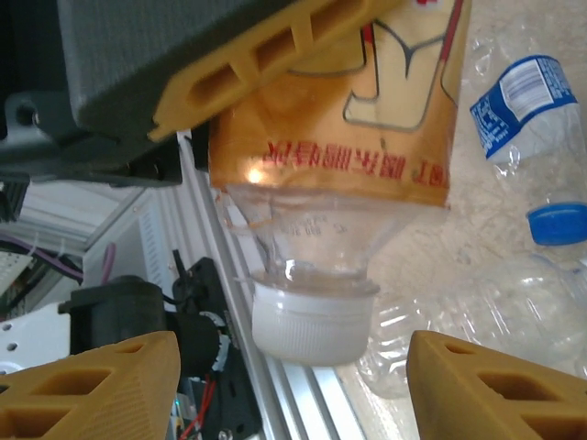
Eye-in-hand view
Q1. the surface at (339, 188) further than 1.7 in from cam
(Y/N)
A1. Y

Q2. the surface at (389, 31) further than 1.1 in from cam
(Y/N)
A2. Y

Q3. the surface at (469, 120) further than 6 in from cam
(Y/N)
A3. Y

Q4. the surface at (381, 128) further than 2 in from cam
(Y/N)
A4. Y

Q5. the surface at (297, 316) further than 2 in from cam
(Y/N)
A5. Y

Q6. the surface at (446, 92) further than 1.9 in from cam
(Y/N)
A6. Y

